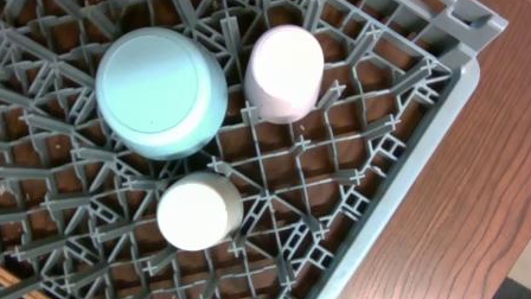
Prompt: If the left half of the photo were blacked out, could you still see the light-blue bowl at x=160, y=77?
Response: no

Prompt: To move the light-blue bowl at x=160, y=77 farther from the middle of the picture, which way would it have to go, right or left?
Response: left

